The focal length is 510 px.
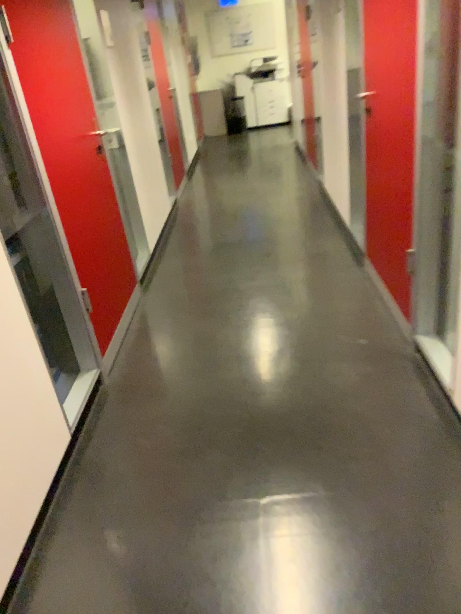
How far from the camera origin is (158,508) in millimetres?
1747

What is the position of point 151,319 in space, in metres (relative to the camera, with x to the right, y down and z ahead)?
(-0.47, 0.11, 3.02)

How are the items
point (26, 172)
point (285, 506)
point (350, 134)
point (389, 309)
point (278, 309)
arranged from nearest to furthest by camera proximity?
point (285, 506) < point (26, 172) < point (389, 309) < point (278, 309) < point (350, 134)

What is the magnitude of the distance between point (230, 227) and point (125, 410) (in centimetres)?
240

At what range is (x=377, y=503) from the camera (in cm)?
164

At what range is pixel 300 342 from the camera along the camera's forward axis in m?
2.58

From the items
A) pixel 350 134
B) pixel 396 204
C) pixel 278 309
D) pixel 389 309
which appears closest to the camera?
pixel 396 204

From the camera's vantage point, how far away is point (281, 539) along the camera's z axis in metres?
1.57

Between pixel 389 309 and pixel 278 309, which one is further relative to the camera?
pixel 278 309

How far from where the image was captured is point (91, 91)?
2.69 metres

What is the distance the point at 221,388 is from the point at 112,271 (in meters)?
0.90

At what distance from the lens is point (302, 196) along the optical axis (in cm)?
493

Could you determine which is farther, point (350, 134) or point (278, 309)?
point (350, 134)

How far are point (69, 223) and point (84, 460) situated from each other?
995 mm

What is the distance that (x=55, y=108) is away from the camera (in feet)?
7.11

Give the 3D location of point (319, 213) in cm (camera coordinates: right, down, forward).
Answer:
(78, -76, 440)

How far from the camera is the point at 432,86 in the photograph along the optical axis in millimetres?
1848

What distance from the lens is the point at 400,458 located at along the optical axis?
179cm

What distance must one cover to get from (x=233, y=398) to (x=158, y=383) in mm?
400

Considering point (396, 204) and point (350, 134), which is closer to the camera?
point (396, 204)

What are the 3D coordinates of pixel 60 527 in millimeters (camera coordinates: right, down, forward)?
(-578, 777, 1729)

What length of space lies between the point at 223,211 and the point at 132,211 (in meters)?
1.56

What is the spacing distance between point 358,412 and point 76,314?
1.28 meters
